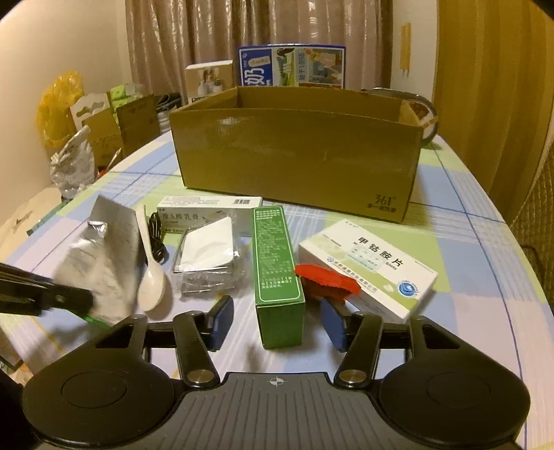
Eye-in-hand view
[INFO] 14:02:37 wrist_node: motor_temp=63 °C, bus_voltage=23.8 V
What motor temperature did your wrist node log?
63 °C
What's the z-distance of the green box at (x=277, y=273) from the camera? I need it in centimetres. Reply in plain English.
Depth: 16.7 cm.
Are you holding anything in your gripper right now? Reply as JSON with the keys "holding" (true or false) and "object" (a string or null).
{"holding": false, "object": null}
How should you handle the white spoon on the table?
Grip it gently by its thin handle and lift it slowly so it doesn't twist or slip.
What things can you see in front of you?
I can see a large open brown box, a tall green box, white boxes, a white spoon, a red object, a clear plastic-wrapped item and a silvery package on a table.
